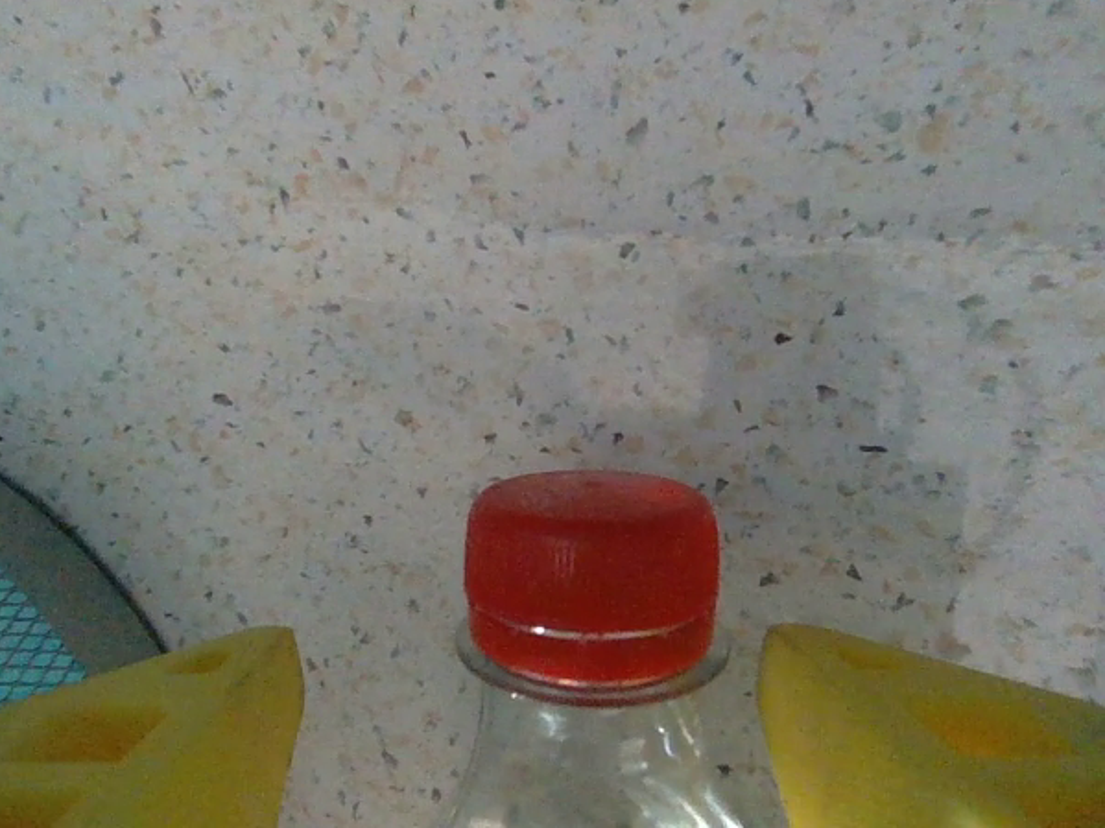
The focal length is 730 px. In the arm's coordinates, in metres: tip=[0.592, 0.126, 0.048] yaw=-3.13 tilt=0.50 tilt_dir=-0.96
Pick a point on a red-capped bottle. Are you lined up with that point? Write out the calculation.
Red-capped bottle: pixel (591, 565)
Spot straight below the gripper: (528, 661)
Error right in the picture ~ 0.011 m
Error up in the picture ~ 0.017 m
Picture right, in the arm's axes = (cos(yaw), sin(yaw)) = (cos(-3.13), sin(-3.13)) = (-1.000, -0.012)
Picture up, in the arm's axes = (-sin(yaw), cos(yaw)) = (0.012, -1.000)
Move = error right * picture right + error up * picture up = 0.011 * (-1.000, -0.012) + 0.017 * (0.012, -1.000) = (-0.011, -0.017) m
New position = tip + move = (0.592, 0.126) + (-0.011, -0.017) = (0.581, 0.109) m
Length of the move = sqrt((-0.011)**2 + (-0.017)**2) = 0.02025 m
Lined up (within 0.02 m)? 0.02025 >= 0.02, so no
